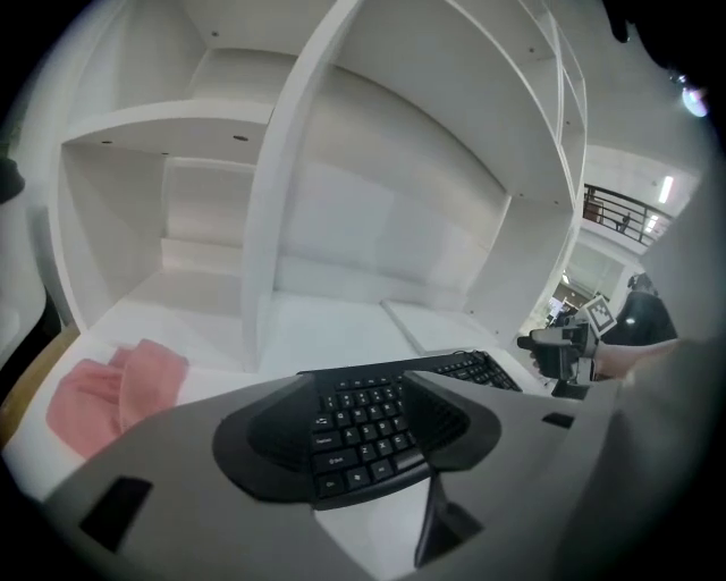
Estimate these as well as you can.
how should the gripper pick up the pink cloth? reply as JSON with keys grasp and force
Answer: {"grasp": "pinch a raised fold from above", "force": "light"}
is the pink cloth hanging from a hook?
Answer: no, it's on the desk
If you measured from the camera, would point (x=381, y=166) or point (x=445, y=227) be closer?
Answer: Going with point (x=381, y=166).
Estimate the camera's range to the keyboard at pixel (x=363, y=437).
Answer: Around 137mm.
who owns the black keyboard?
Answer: can't tell from the photo
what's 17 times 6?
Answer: 102
